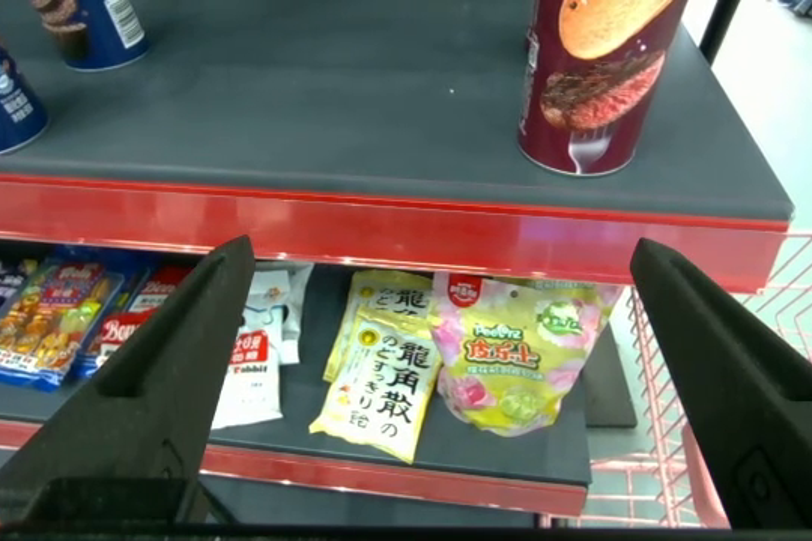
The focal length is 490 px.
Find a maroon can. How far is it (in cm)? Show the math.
Pixel: (600, 39)
Endpoints: (526, 75), (653, 90)
Apparent size = √((653 − 526)² + (90 − 75)²) = 128 px
True size ≈ 6.0 cm
Depth = focal length × true size / apparent size = 490 × 6.0 / 128 = 23.0 cm
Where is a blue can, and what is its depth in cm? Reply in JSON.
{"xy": [95, 29], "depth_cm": 35.2}
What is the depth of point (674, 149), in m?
0.28
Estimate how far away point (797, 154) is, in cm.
180.7
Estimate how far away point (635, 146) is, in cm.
26.3
